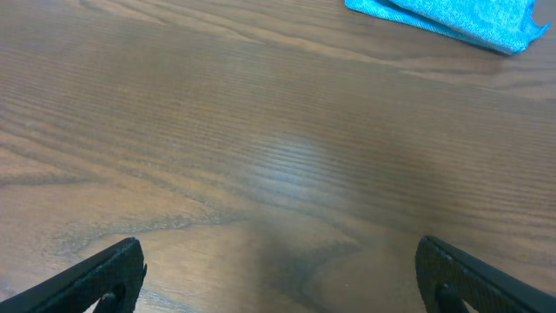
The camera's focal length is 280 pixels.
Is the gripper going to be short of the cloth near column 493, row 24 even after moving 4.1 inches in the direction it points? Yes
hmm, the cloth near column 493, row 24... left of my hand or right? Right
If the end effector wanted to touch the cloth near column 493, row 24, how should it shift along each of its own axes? Right: 9.0 inches; up: 2.9 inches; forward: 10.1 inches
